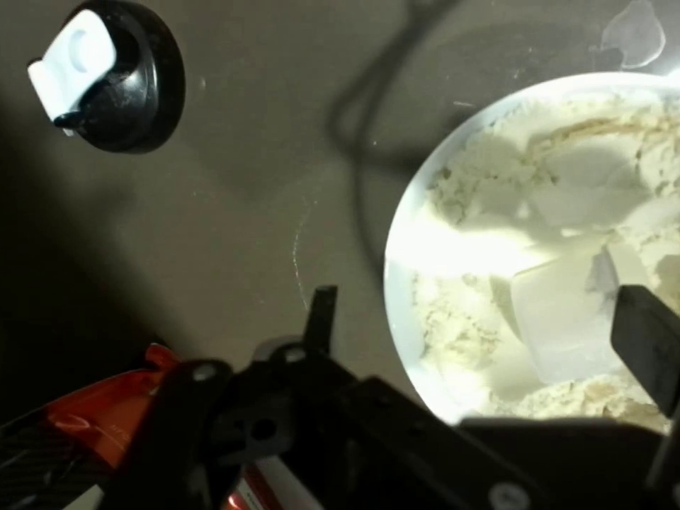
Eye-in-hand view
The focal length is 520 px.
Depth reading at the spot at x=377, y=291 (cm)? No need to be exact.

The camera is 30 cm from the spot at x=377, y=291.

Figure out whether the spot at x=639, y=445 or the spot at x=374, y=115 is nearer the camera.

The spot at x=639, y=445 is closest.

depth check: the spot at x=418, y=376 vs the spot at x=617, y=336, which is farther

The spot at x=418, y=376 is the more distant one.

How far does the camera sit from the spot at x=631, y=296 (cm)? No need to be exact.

The depth is 14 cm.

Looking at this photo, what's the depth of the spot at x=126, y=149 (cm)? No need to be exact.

Somewhere near 35 cm.

